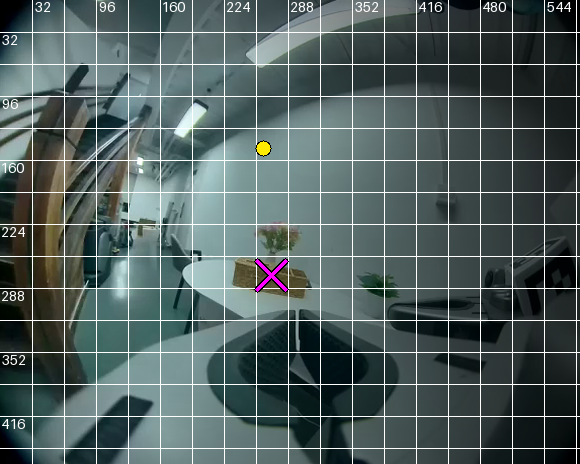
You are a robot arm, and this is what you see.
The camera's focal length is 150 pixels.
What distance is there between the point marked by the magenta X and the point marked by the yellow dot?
1.44 m.
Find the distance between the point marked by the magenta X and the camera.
0.61 m.
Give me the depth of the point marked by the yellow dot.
1.53 m.
